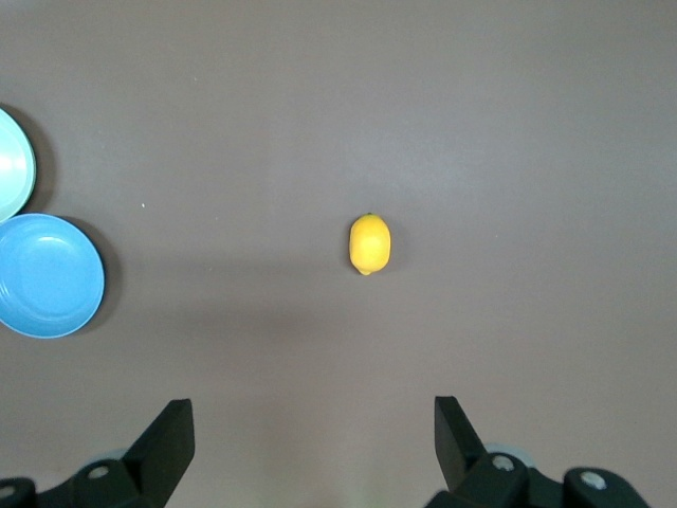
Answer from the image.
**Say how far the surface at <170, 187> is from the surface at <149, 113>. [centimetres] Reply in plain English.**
That's roughly 11.6 cm.

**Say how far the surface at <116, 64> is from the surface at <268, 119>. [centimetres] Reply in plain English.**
That's roughly 24.4 cm.

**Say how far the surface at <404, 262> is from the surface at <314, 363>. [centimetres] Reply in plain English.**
That's roughly 22.1 cm.

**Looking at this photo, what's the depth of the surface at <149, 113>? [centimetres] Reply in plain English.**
I'd estimate 62.5 cm.

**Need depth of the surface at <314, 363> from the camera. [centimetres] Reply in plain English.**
Its depth is about 67.3 cm.

